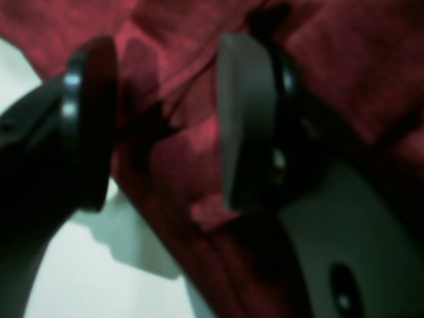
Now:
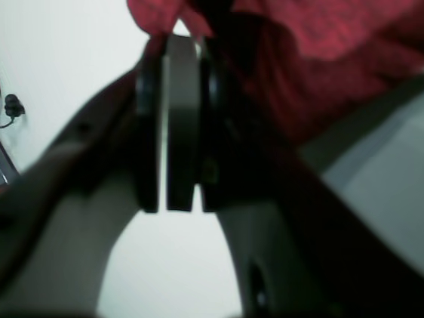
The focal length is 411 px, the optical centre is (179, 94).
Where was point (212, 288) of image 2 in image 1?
out of view
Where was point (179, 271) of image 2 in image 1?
out of view
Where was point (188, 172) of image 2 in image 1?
on the gripper
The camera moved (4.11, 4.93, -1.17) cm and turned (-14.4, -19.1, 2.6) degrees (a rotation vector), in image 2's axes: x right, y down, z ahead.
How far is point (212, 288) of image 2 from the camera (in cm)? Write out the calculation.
Same point in image 1: out of view, so can't triangulate
Estimated depth ≈ 22.3 cm
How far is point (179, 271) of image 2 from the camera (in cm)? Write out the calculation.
Same point in image 1: out of view, so can't triangulate
Estimated depth ≈ 25.1 cm
